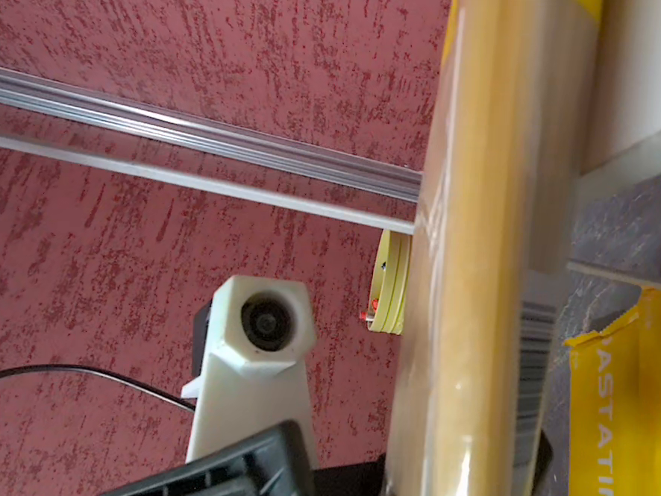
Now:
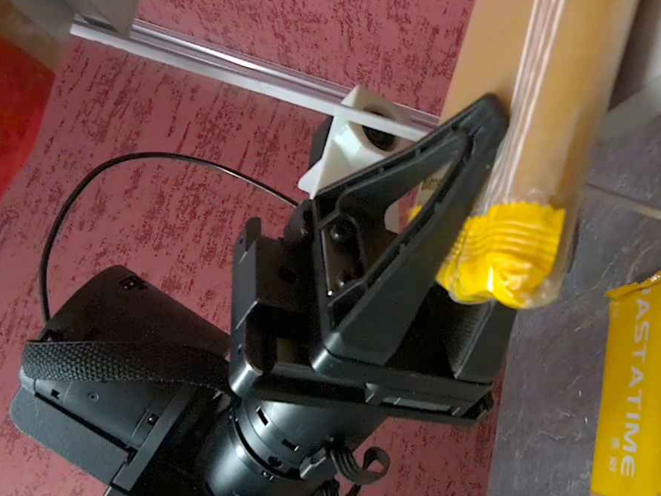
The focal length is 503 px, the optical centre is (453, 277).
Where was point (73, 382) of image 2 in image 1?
moved
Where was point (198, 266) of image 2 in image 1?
[119, 341]
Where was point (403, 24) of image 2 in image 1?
[332, 71]
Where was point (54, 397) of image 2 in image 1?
moved
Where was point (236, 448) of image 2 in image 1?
out of view
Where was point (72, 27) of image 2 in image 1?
out of view
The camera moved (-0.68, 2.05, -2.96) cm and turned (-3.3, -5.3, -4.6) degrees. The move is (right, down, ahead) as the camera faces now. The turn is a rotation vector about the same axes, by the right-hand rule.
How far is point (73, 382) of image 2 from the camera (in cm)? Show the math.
Same point in image 1: it moved, so can't triangulate
Depth: about 20.2 cm
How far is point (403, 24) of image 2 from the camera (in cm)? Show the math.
Same point in image 1: (332, 71)
Lens distortion: small, but non-square pixels can throw off triangulation
Depth: about 64.9 cm
